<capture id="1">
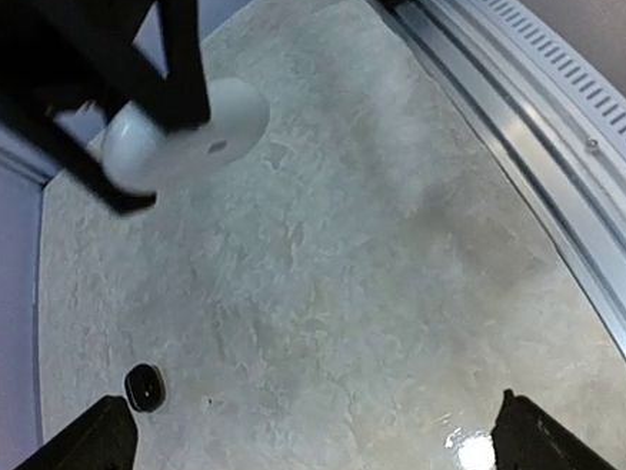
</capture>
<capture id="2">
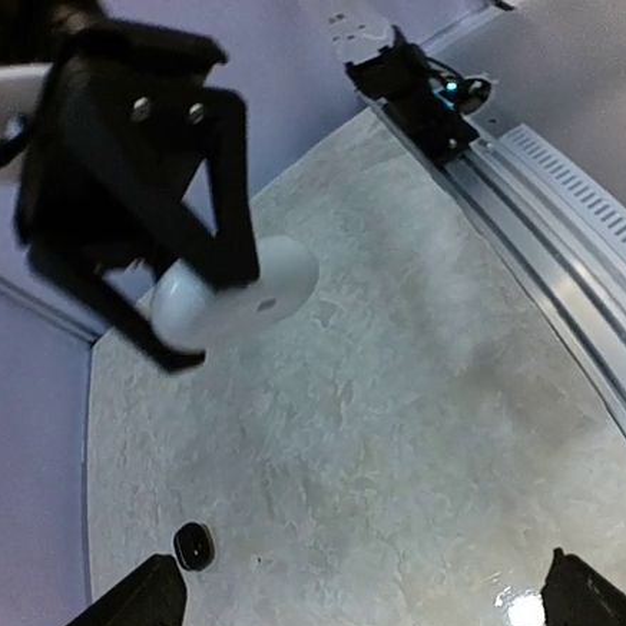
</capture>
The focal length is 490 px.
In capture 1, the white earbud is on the left.
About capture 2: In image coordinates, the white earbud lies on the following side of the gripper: left.
